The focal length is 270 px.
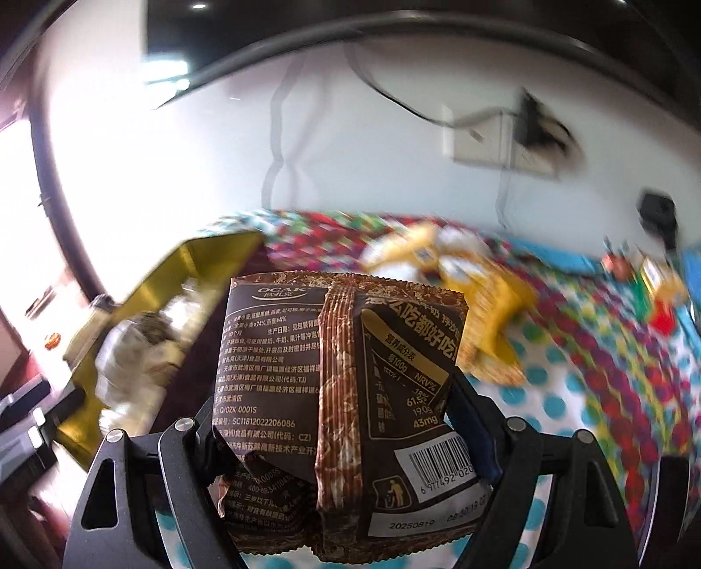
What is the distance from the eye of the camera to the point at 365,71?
29.2 centimetres

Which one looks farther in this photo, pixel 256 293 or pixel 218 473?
pixel 256 293

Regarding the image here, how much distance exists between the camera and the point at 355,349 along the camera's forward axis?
78 millimetres

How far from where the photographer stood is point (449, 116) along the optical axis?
30.1cm

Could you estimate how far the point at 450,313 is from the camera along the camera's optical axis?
0.340 ft

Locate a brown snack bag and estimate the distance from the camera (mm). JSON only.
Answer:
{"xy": [337, 385], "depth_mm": 71}

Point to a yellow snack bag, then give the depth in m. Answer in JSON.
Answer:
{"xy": [490, 301], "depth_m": 0.198}

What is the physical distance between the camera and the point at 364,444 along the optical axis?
6.2cm

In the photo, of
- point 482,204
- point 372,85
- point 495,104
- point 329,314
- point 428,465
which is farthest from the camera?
point 482,204

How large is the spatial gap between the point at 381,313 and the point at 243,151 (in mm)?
492

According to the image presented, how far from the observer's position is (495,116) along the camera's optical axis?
274 mm

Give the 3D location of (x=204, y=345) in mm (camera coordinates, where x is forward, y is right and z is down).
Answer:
(189, -114, 38)

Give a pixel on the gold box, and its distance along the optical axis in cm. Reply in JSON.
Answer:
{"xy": [192, 267], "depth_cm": 36.9}

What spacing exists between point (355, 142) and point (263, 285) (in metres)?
0.36

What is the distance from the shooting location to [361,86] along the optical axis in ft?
1.02

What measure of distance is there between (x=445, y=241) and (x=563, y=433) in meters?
0.21

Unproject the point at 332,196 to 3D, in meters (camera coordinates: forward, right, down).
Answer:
(0.444, -0.030, -0.174)

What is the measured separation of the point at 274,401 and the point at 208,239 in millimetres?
345

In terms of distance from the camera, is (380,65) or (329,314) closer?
(329,314)

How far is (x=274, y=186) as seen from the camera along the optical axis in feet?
1.52
